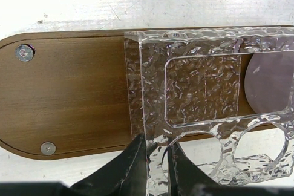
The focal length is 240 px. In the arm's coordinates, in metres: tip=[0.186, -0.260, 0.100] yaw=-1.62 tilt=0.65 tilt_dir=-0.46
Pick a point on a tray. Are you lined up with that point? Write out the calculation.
Tray: at (51, 95)
Spot straight below the gripper: (157, 140)
Error right in the image: about -0.068 m
Error up in the image: about 0.020 m
Image right, in the arm's axes = (cos(yaw), sin(yaw)) = (cos(-1.62), sin(-1.62)) = (-0.049, -0.999)
Image up, in the arm's axes = (-sin(yaw), cos(yaw)) = (0.999, -0.049)
Move = error right * image right + error up * image up = -0.068 * (-0.049, -0.999) + 0.020 * (0.999, -0.049) = (0.023, 0.067) m
New position = tip + move = (0.186, -0.260) + (0.023, 0.067) = (0.209, -0.193) m
Length of the move = sqrt(0.023^2 + 0.067^2) = 0.071 m
Lined up (within 0.02 m)? 0.071 >= 0.02, so no
